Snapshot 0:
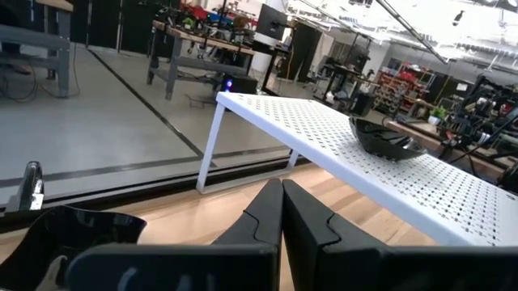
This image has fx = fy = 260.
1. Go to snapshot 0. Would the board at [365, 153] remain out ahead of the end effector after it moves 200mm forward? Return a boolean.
False
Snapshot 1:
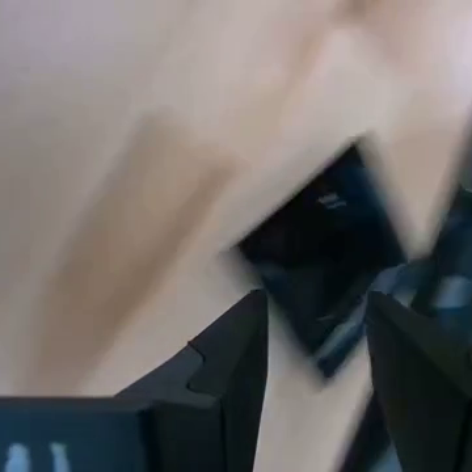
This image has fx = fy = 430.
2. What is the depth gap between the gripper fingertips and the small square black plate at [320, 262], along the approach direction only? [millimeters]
About 46mm.
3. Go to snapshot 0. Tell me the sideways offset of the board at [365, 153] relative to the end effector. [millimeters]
Right: 105mm.
